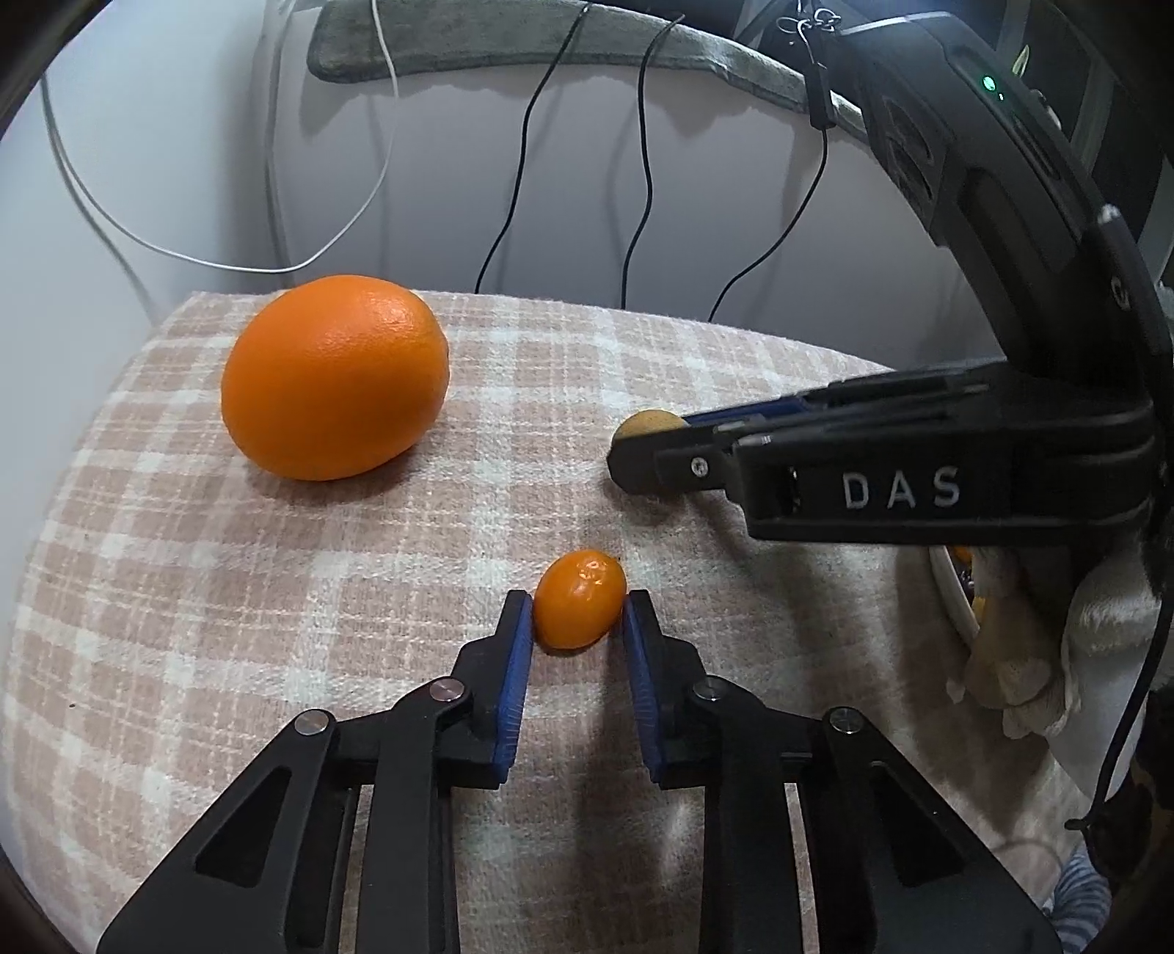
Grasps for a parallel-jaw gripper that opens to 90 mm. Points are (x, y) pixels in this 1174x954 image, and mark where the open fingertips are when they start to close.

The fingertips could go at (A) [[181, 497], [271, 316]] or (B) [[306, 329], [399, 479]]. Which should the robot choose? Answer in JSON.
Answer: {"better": "B", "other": "slips"}

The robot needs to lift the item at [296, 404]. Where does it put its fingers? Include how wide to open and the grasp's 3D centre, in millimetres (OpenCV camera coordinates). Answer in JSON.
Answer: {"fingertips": [[216, 413], [467, 368]], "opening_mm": 88, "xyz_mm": [-77, -32, 126]}

